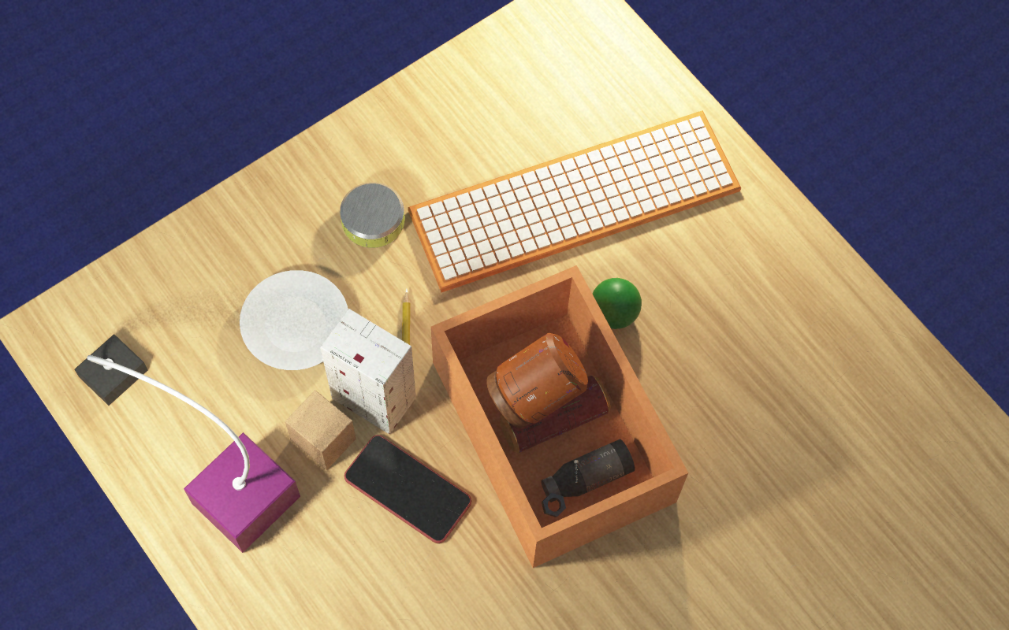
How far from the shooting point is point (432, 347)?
2027 mm

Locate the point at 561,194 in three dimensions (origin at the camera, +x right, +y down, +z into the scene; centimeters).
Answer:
(7.7, -16.2, 216.1)

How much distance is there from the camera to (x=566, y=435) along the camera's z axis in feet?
6.687

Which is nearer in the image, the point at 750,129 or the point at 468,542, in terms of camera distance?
the point at 468,542

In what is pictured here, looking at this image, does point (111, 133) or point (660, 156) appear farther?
point (111, 133)

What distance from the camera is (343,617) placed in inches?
76.50

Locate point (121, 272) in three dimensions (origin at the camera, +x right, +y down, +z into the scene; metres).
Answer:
(-0.506, -0.056, 2.120)

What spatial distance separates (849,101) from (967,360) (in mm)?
593

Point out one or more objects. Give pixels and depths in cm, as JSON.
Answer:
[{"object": "can", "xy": [372, 215], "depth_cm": 212.2}, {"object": "box", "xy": [321, 429], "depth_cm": 196.3}]

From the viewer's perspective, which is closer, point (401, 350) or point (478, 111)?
point (401, 350)

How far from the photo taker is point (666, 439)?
1.915 metres

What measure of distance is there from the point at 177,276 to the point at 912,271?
1.570 metres

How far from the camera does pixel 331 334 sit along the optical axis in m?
1.902

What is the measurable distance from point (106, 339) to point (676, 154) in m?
0.800

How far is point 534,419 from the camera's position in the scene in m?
1.939

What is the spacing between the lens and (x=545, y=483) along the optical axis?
77.78 inches

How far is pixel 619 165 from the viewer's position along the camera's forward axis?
218.0 cm

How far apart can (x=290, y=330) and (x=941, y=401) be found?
2.785 feet
